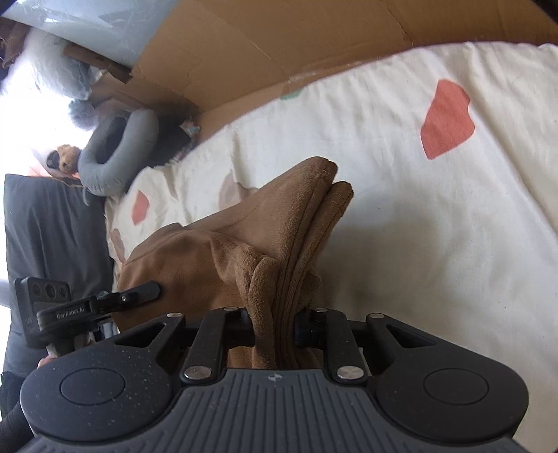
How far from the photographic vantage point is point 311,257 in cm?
11.2

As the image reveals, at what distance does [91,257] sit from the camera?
0.578 m

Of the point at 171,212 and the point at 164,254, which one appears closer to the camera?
the point at 164,254

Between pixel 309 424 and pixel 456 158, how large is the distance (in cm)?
19.5

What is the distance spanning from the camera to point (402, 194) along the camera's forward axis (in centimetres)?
18.1

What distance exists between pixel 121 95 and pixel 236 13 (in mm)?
387

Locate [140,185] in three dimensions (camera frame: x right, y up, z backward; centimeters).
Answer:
(-29.4, 10.4, -49.7)

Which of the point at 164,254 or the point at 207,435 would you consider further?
the point at 164,254

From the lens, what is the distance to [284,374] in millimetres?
56

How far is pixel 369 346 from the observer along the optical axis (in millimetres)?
78

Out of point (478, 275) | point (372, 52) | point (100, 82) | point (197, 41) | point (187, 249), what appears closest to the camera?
point (478, 275)

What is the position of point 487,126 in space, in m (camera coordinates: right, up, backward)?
(0.161, 0.082, -0.136)

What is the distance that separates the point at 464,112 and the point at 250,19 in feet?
0.905

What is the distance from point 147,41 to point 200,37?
14.2 centimetres

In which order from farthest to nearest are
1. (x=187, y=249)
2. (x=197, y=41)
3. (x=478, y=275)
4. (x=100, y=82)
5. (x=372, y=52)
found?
(x=100, y=82), (x=197, y=41), (x=372, y=52), (x=187, y=249), (x=478, y=275)

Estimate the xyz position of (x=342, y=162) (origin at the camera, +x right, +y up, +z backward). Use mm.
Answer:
(61, 67, -228)

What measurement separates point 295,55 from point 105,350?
14.98 inches

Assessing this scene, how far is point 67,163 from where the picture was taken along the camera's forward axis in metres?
0.574

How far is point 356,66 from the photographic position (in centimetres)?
25.5

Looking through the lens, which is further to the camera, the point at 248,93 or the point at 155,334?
the point at 248,93

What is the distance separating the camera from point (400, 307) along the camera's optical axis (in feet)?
0.521

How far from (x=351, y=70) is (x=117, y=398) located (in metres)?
0.333

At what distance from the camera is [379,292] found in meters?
0.173
